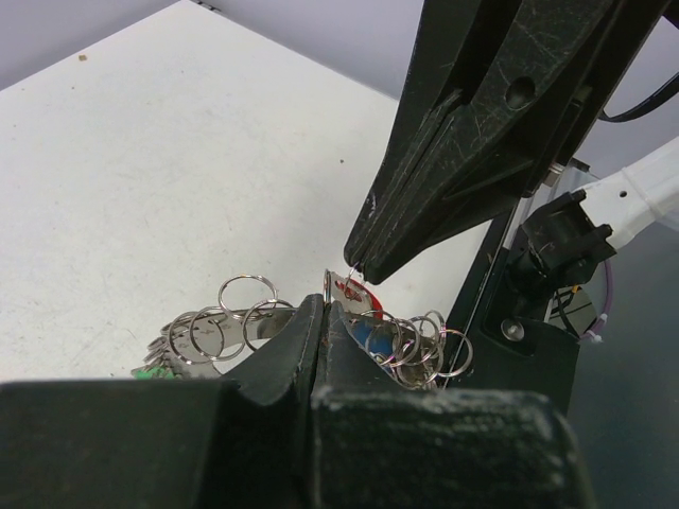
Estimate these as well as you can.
pixel (271, 97) camera range:
68.6 cm
foreground pick, pixel (256, 119) vs pixel (471, 469):
Pixel (471, 469)
Euclidean pixel (344, 269)–pixel (317, 273):
3.5 cm
farthest of pixel (317, 273) and pixel (488, 207):
Pixel (317, 273)
camera-to-pixel (619, 355) distance:
52.9 cm
distance from camera to pixel (344, 269):
52.9 cm
direct distance pixel (488, 207)–pixel (619, 355):
48.2 cm
3D dist pixel (471, 469) to pixel (271, 97):
72.5 cm
